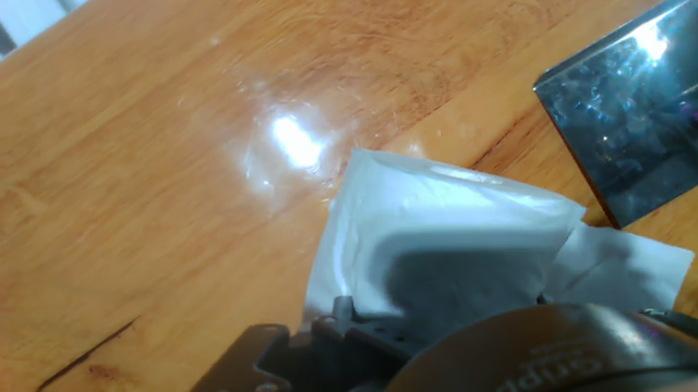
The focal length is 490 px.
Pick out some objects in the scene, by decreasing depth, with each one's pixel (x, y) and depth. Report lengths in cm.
1. dark glossy box: [626, 105], 28.4 cm
2. white paper napkin: [615, 269], 28.1 cm

